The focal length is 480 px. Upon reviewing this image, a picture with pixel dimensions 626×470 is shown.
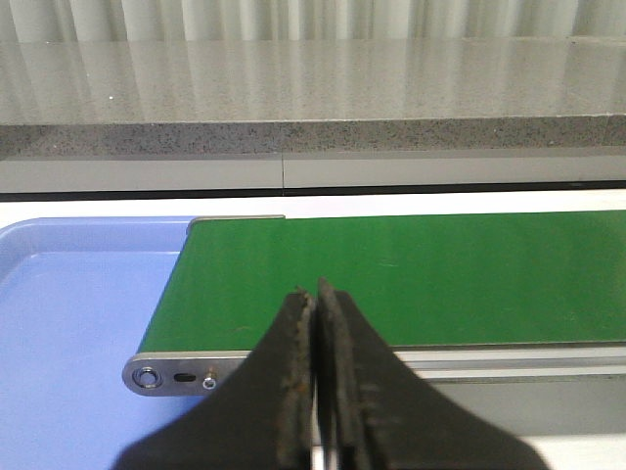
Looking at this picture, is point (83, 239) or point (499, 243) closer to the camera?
point (499, 243)

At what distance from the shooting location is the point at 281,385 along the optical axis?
7.5 cm

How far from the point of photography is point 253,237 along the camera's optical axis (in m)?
0.365

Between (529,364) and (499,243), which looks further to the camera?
(499,243)

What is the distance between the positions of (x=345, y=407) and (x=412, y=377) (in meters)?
0.012

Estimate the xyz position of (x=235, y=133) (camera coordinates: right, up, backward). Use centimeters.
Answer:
(-9.0, 9.1, -54.7)

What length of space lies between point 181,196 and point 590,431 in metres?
0.473

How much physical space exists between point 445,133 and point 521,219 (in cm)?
19.4

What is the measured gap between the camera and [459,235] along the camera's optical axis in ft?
1.187

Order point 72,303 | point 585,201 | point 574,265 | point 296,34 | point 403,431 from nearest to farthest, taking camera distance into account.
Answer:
1. point 403,431
2. point 574,265
3. point 72,303
4. point 585,201
5. point 296,34

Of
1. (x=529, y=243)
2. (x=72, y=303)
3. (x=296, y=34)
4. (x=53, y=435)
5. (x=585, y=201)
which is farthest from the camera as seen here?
(x=296, y=34)

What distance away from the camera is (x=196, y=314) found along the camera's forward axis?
28.7 centimetres

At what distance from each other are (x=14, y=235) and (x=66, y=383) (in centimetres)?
19.6

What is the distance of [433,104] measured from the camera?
0.587 meters

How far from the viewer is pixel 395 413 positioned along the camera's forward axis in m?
0.066

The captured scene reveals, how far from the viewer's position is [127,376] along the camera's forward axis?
0.847ft

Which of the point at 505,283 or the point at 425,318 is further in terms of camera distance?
the point at 505,283

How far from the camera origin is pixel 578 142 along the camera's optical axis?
0.555m

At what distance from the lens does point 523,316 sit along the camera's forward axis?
0.280 meters

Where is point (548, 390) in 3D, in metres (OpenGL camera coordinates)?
(0.133, -0.100, -0.275)

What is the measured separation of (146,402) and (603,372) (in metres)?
0.273

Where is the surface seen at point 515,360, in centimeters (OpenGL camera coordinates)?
(11.0, -8.0, -26.3)

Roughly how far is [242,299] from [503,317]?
0.156m
